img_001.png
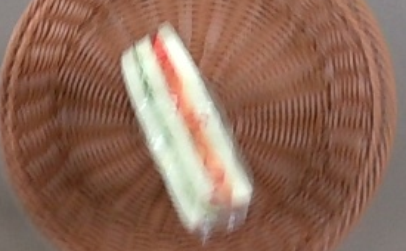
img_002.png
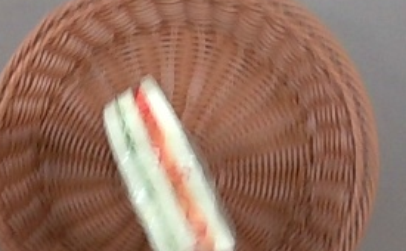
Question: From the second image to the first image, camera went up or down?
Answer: Down.

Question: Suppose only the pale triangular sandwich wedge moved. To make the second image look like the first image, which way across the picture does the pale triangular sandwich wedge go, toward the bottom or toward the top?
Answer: Toward the top.

